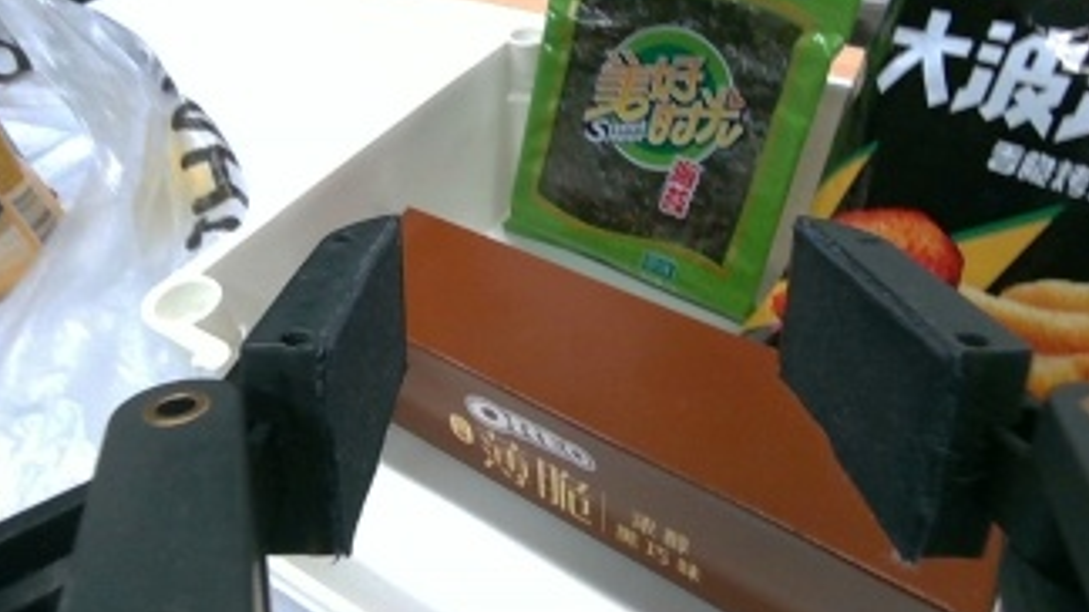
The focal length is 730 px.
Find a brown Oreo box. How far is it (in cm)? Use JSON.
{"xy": [616, 408], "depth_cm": 18.2}
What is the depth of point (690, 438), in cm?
17.4
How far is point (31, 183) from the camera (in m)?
0.308
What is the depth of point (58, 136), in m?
0.386
